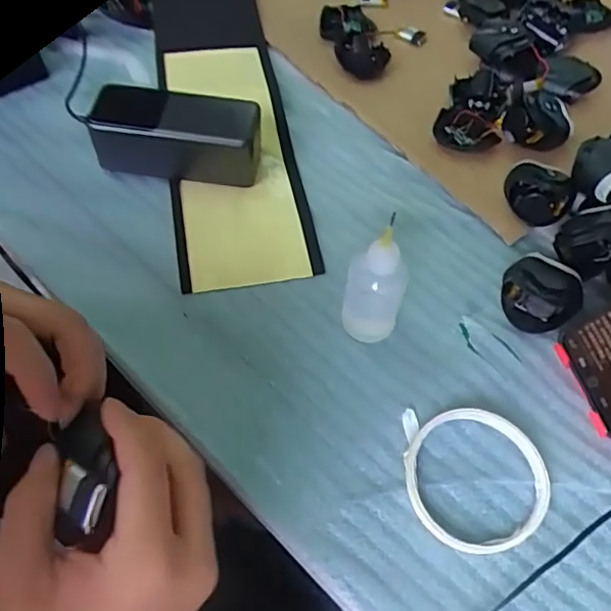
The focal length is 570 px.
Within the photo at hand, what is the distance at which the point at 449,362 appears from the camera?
1.305ft

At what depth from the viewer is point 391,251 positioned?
0.343 metres

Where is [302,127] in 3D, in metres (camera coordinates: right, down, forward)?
(-0.002, -0.166, 0.536)

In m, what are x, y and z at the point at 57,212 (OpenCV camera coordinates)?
(-0.203, -0.077, 0.471)

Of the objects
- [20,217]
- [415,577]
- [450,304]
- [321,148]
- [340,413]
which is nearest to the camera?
[415,577]

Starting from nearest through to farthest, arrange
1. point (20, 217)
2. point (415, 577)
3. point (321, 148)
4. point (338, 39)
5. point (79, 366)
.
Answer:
point (79, 366), point (415, 577), point (20, 217), point (321, 148), point (338, 39)

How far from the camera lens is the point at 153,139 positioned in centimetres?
45.6

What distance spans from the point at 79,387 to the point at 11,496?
0.053 meters

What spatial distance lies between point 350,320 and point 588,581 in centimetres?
21.0

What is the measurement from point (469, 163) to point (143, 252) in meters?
0.295

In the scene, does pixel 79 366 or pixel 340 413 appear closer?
pixel 79 366

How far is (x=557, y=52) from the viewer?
0.606 meters

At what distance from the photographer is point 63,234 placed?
0.465m

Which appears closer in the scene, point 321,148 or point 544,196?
point 544,196

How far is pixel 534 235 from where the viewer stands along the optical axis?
46.3 cm

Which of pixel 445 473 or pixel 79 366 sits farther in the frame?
pixel 445 473

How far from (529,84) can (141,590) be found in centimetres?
53.7

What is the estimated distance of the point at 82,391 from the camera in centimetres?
27.2

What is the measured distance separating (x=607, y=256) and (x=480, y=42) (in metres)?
0.296

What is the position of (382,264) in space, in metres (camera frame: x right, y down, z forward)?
(0.047, -0.025, 0.348)

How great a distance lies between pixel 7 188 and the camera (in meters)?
0.471

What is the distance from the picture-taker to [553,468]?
0.363m

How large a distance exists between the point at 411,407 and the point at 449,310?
8.5cm
